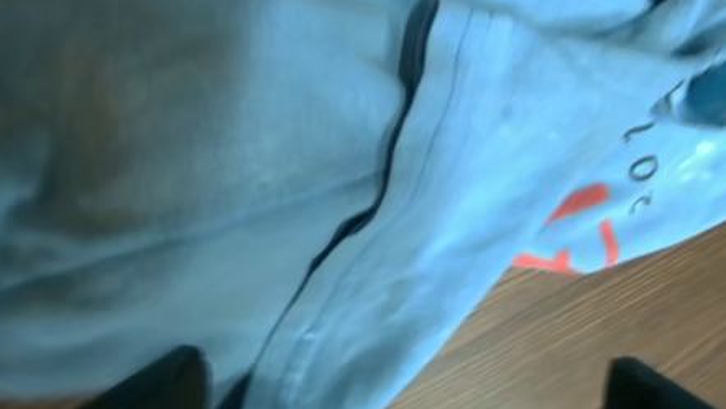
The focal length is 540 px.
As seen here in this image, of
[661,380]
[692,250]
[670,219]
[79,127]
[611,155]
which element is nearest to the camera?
[661,380]

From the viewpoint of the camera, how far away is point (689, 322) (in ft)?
0.913

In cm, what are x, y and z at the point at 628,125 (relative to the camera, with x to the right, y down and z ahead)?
(9.6, -2.8, 18.3)

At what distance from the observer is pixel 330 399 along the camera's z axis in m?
0.195

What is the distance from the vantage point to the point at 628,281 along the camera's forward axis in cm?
24.9

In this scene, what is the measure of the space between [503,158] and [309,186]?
0.062m

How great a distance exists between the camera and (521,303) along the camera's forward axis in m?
0.236

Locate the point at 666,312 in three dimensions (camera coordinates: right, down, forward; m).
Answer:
(0.160, 0.057, 0.269)

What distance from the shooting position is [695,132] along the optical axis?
19.8 centimetres

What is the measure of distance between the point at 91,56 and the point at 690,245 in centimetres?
26.2

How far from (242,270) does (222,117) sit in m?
0.049

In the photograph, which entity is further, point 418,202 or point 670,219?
point 670,219

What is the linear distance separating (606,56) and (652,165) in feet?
0.190

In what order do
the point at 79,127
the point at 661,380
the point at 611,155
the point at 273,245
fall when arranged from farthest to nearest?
1. the point at 611,155
2. the point at 273,245
3. the point at 79,127
4. the point at 661,380

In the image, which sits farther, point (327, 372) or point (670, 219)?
point (670, 219)

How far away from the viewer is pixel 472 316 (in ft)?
0.760

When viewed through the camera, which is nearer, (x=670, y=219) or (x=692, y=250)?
(x=670, y=219)

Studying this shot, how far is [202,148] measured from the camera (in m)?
0.145

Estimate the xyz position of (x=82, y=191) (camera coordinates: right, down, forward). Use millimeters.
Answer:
(-72, -4, 144)

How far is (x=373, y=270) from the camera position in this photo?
0.178 meters

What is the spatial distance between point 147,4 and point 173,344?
10.2 centimetres

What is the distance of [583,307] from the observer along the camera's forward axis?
24.9 centimetres

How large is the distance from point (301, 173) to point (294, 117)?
0.054ft
